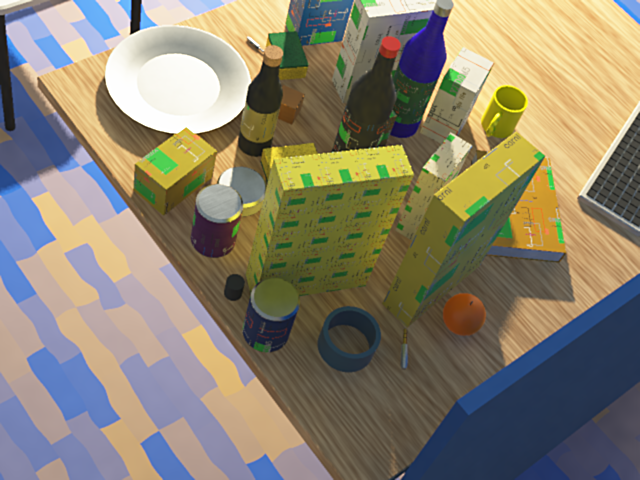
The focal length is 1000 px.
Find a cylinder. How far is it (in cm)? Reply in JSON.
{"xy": [234, 287], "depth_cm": 156.3}
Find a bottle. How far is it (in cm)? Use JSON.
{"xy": [369, 103], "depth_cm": 161.4}
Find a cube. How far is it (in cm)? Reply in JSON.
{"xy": [290, 104], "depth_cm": 178.4}
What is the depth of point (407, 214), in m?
1.68
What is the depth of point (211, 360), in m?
2.46
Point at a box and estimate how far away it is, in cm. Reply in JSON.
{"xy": [456, 95], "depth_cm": 175.5}
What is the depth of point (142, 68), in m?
1.82
